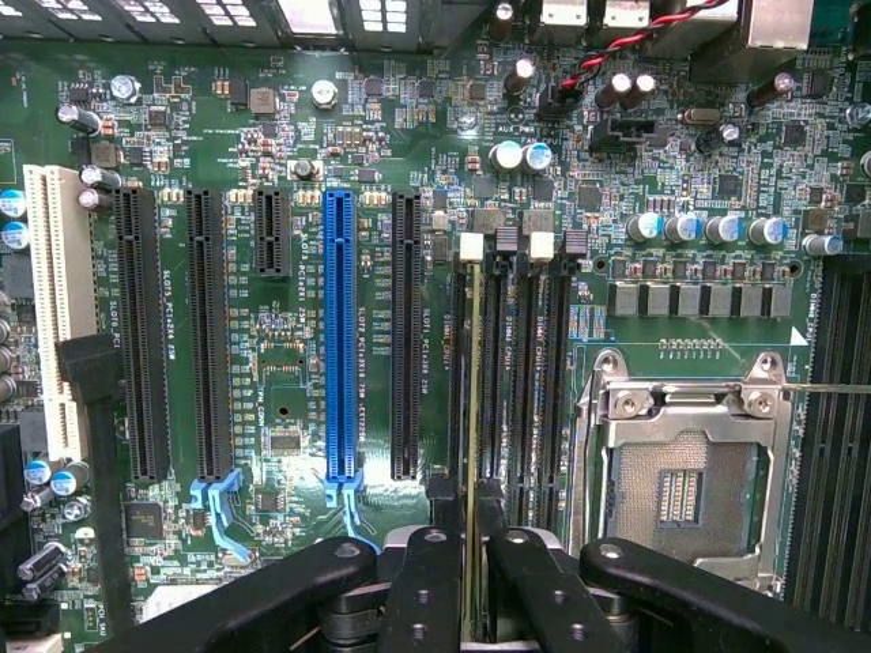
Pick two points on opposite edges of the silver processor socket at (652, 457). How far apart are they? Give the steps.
Actual size ~ 7.8 cm
Edge pixels: (573, 449), (784, 472)
Apparent size = sqrt((784 - 573)**2 + (472 - 449)**2) = 212 px
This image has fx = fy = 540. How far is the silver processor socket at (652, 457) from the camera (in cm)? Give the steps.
Depth = focal length * actual size / apparent size = 540 * 7.8 / 212 = 19.9 cm
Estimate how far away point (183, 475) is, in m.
0.179
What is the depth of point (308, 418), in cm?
17.8
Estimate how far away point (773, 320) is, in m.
0.183
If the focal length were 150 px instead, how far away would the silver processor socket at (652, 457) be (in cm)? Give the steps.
Depth = focal length * actual size / apparent size = 150 * 7.8 / 212 = 5.5 cm
